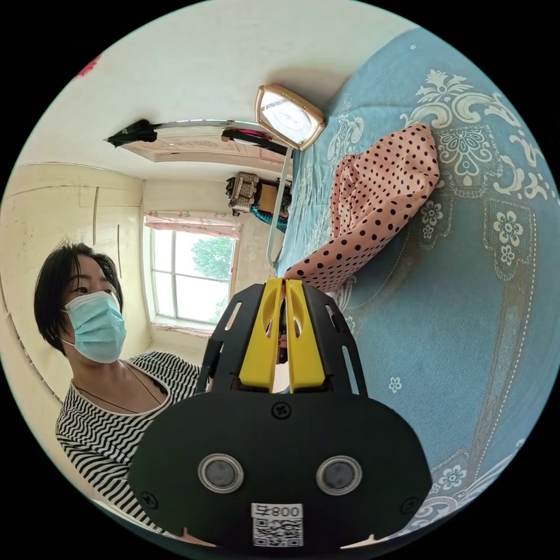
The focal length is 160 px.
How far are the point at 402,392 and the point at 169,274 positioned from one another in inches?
166.70

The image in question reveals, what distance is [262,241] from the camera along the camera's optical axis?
3056 mm

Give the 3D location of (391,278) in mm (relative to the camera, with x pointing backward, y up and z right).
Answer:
(-219, 11, 167)

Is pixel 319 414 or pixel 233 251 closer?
pixel 319 414

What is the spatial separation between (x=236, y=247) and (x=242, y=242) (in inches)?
6.06

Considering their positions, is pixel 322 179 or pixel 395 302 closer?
pixel 395 302

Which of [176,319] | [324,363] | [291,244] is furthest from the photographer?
[176,319]

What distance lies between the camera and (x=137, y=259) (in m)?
2.80

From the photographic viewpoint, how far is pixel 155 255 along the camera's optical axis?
3.10 m

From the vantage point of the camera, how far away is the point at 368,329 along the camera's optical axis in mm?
252

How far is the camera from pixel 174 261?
10.462ft

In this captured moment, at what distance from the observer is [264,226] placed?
116.26 inches

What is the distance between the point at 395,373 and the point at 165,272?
167.49 inches

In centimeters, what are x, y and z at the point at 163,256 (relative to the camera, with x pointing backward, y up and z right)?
(-313.3, 66.4, -268.1)

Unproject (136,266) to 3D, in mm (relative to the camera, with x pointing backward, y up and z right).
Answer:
(-2785, 416, -3215)

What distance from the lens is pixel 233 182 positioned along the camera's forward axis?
6.459ft

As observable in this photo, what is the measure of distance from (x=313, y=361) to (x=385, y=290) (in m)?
0.22

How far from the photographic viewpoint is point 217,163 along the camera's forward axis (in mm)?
1572

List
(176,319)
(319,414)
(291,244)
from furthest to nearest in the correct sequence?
(176,319) > (291,244) > (319,414)

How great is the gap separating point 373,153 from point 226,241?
126.62 inches

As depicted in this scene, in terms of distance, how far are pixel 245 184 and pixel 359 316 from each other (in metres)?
2.25

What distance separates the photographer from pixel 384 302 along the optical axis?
0.23 metres

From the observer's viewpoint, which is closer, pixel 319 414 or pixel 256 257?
pixel 319 414
